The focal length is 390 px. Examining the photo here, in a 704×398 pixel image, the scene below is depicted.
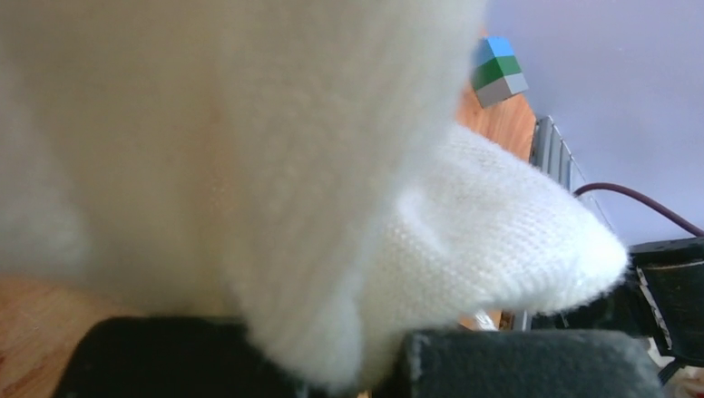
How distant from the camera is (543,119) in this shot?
1.840 ft

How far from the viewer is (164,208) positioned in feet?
0.207

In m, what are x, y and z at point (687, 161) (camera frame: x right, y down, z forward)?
(0.467, -0.052, 0.520)

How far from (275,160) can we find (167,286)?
1.18 inches

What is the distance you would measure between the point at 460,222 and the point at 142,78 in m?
0.054

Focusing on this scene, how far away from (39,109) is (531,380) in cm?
7.8

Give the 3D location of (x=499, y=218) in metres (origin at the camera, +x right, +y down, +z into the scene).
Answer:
(0.023, 0.003, 0.061)

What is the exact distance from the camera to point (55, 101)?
0.210 ft

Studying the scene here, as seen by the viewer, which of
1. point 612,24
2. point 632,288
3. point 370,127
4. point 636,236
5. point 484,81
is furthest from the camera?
point 636,236

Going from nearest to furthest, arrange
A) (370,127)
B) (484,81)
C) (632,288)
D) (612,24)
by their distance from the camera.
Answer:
(370,127)
(632,288)
(484,81)
(612,24)

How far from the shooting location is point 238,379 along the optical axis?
0.104 feet

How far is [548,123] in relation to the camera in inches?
21.55

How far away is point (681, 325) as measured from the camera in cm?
26.2

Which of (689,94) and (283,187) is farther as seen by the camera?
(689,94)

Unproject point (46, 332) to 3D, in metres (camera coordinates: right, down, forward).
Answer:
(-0.084, 0.037, 0.110)

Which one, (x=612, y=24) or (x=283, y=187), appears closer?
(x=283, y=187)

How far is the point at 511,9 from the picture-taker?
490 mm

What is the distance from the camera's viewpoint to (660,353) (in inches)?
11.01

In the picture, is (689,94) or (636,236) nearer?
(689,94)

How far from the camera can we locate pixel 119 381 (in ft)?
0.104

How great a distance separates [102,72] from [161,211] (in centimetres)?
2.4

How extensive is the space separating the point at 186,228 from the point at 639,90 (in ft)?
1.978
